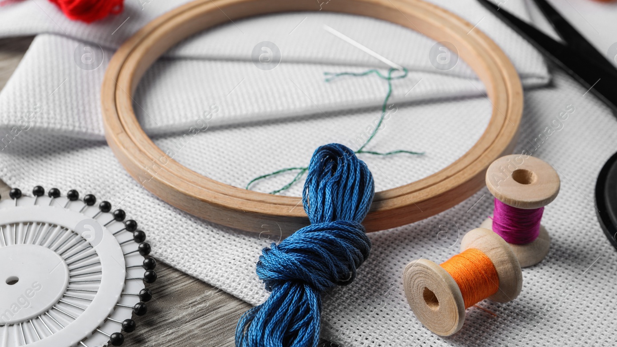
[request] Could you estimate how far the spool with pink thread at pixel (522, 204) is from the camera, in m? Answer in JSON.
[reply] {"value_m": 0.300}
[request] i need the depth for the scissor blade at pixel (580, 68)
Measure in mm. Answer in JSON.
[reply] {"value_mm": 374}
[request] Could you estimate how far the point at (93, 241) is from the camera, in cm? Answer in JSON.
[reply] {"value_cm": 32.4}
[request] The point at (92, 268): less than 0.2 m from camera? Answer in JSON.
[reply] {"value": false}
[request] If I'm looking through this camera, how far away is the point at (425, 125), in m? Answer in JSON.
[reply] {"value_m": 0.375}
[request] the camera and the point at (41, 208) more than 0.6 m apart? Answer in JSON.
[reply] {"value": false}
